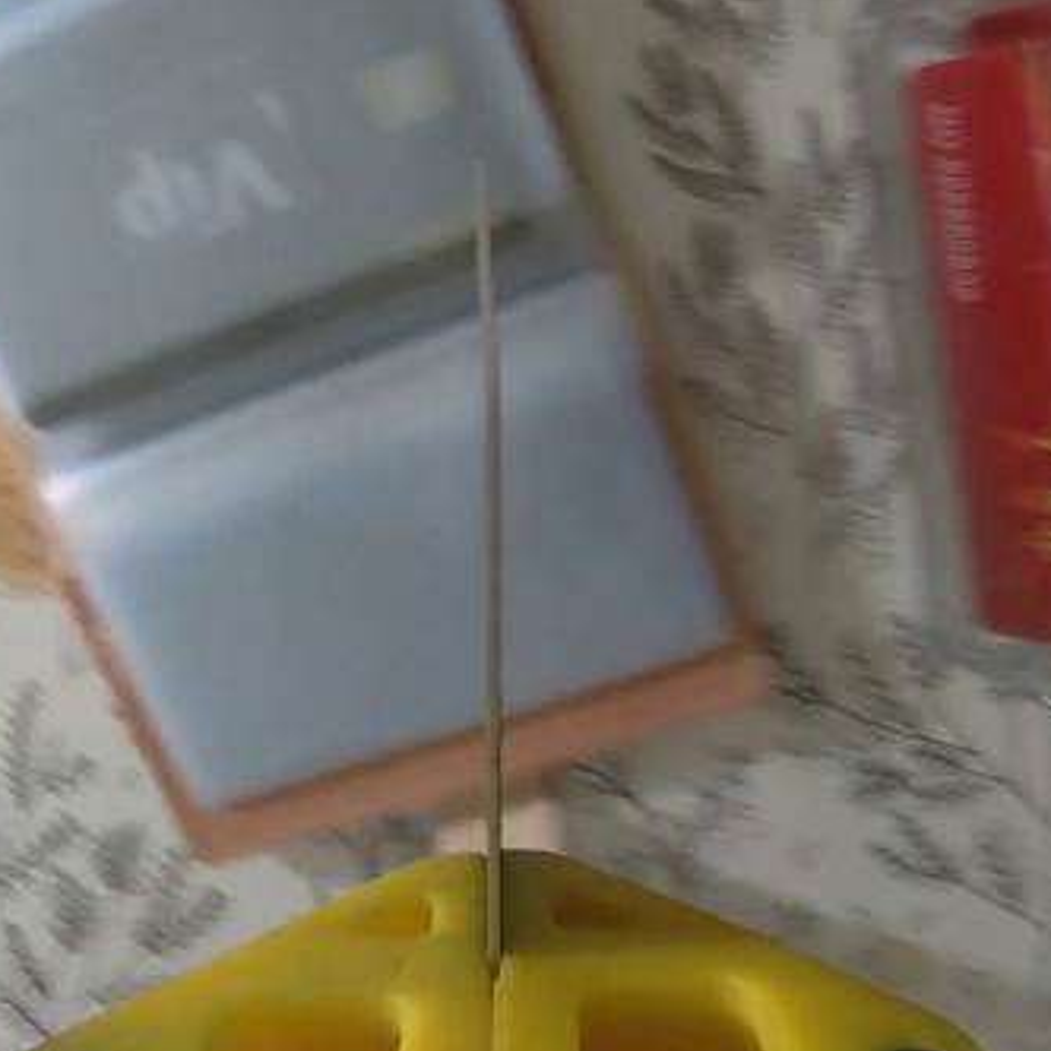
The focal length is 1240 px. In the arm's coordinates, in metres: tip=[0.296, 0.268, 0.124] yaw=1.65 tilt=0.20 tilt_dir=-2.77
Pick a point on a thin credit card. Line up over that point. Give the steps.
Thin credit card: pixel (283, 112)
Going straight down, the gripper lands at: (516, 513)
Offset right in the picture ≈ -0.033 m
Offset up in the picture ≈ 0.060 m
Picture right, in the arm's axes = (cos(yaw), sin(yaw)) = (cos(1.65), sin(1.65)) = (-0.079, 0.997)
Picture up, in the arm's axes = (-sin(yaw), cos(yaw)) = (-0.997, -0.079)
Move = offset right × picture right + offset up × picture up = -0.033 × (-0.079, 0.997) + 0.060 × (-0.997, -0.079) = (-0.057, -0.038) m
Target = tip + move = (0.296, 0.268) + (-0.057, -0.038) = (0.239, 0.230) m
Length of the move = √((-0.057)² + (-0.038)²) = 0.069 m
Lined up before moving (within 0.02 m)? 0.069 ≥ 0.02, so no
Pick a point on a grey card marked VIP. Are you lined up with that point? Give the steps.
Grey card marked VIP: pixel (210, 175)
Going straight down, the gripper lands at: (516, 513)
Offset right in the picture ≈ -0.044 m
Offset up in the picture ≈ 0.052 m
Picture right, in the arm's axes = (cos(yaw), sin(yaw)) = (cos(1.65), sin(1.65)) = (-0.079, 0.997)
Picture up, in the arm's axes = (-sin(yaw), cos(yaw)) = (-0.997, -0.079)
Move = offset right × picture right + offset up × picture up = -0.044 × (-0.079, 0.997) + 0.052 × (-0.997, -0.079) = (-0.048, -0.048) m
Target = tip + move = (0.296, 0.268) + (-0.048, -0.048) = (0.248, 0.220) m
Length of the move = √((-0.048)² + (-0.048)²) = 0.068 m
Lined up (within 0.02 m)? 0.068 ≥ 0.02, so no
